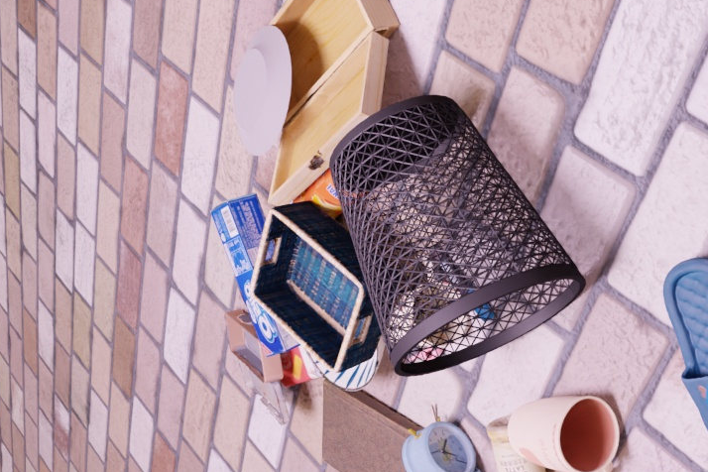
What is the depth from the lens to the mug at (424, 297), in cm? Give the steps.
Edges: (388, 335), (470, 282)
Actual size parallel to the image plane ≈ 12.4 cm
Size in pixels = √((470 − 388)² + (335 − 282)²) = 98 px
Focal length ≈ 910 px
Depth = focal length × actual size ÷ size in pixels = 910 × 12.4 ÷ 98 = 115.1 cm
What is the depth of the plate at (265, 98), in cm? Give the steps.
Edges: (269, 25), (255, 156)
Actual size parallel to the image plane ≈ 17.7 cm
Size in pixels = √((269 − 255)² + (156 − 25)²) = 132 px
Depth = focal length × actual size ÷ size in pixels = 910 × 17.7 ÷ 132 = 122.0 cm
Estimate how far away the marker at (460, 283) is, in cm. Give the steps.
Edges: (437, 263), (492, 320)
Actual size parallel to the image plane ≈ 9.7 cm
Size in pixels = √((492 − 437)² + (320 − 263)²) = 79 px
Depth = focal length × actual size ÷ size in pixels = 910 × 9.7 ÷ 79 = 111.7 cm
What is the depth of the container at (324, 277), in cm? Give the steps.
Edges: (282, 205), (336, 371)
Actual size parallel to the image plane ≈ 22.3 cm
Size in pixels = √((336 − 282)² + (371 − 205)²) = 175 px
Depth = focal length × actual size ÷ size in pixels = 910 × 22.3 ÷ 175 = 116.0 cm
